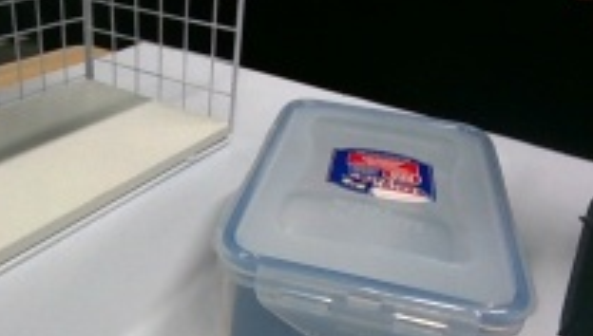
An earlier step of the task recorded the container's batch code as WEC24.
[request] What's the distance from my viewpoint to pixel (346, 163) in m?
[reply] 0.328 meters.
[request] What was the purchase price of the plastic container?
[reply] Cannot tell from the photo.
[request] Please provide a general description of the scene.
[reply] A translucent plastic container with a clipped lid and a colourful label rests on a white surface. To its left is a wire grid structure with a pale, flat base. The background is largely black.
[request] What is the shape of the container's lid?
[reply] The lid is rectangular with rounded corners.
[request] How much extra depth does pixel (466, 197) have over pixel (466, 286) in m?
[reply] 0.062 meters.
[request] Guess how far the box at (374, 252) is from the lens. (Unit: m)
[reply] 0.264 meters.
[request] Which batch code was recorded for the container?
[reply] The recorded batch code was WEC24.
